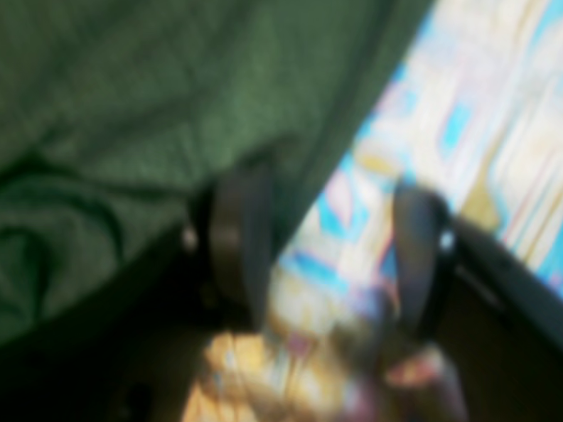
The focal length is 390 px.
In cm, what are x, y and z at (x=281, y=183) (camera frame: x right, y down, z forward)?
(0.0, -0.8, 11.5)

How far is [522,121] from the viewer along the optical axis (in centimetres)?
10.3

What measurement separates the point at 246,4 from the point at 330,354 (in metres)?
0.11

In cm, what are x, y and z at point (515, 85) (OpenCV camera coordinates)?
(6.5, -3.5, 10.3)

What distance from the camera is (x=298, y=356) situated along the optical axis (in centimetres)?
12.3

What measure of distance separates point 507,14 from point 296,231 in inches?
3.39

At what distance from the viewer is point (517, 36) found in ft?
0.34

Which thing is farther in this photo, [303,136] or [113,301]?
[303,136]

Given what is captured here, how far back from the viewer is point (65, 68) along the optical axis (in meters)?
0.13

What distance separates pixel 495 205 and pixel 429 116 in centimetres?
3.2

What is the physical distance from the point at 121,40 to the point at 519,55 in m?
0.12

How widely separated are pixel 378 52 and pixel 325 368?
0.10 m

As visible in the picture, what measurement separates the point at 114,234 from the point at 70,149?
0.096 ft

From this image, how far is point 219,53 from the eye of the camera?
11.6cm

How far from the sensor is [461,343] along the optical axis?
81 millimetres

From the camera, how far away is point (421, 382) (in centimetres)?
11.3

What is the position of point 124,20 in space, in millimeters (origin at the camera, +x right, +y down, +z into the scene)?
(-46, -57, 123)

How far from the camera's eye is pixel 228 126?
117mm

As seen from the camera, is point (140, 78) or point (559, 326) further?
point (140, 78)

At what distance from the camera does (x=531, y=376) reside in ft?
0.19

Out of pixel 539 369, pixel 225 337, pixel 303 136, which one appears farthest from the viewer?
pixel 225 337

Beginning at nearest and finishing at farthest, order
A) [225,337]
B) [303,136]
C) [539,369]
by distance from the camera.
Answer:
1. [539,369]
2. [303,136]
3. [225,337]
